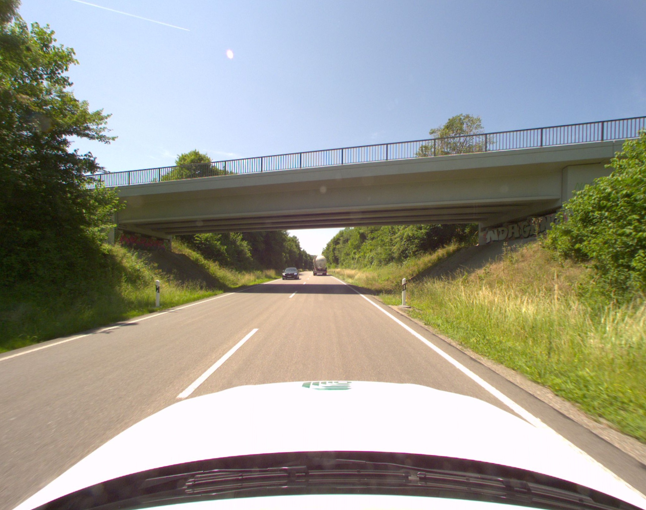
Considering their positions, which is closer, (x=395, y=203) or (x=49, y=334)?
(x=49, y=334)

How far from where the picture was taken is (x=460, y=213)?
21.5 metres

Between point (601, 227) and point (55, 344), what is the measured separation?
13860 mm

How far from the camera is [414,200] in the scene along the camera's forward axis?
17.9 metres

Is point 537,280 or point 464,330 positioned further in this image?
point 537,280

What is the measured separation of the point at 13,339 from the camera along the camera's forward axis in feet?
20.9

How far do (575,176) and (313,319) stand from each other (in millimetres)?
15550

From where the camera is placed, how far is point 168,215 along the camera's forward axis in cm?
2059

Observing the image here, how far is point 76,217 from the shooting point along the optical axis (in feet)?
44.9

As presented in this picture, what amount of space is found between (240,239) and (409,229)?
28.2 meters

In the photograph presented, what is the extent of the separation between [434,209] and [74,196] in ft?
63.0

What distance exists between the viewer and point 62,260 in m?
13.2

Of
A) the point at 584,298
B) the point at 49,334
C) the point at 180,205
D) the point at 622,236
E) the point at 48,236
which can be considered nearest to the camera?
the point at 49,334

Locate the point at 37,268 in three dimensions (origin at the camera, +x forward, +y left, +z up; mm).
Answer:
(11449, 10703, -502)

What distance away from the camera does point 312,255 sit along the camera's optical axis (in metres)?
55.2

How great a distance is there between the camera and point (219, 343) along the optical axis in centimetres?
619

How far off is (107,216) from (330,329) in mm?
17033

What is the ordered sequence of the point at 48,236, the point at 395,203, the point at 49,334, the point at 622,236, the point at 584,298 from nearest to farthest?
the point at 49,334, the point at 622,236, the point at 584,298, the point at 48,236, the point at 395,203

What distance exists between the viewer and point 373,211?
2071 cm

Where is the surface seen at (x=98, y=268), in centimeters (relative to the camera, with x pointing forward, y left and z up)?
(1661, 1220, -72)

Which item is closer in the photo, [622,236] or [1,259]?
[622,236]

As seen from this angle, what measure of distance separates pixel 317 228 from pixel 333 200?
7.73 metres

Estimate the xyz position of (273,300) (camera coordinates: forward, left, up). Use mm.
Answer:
(13961, 2303, -2079)
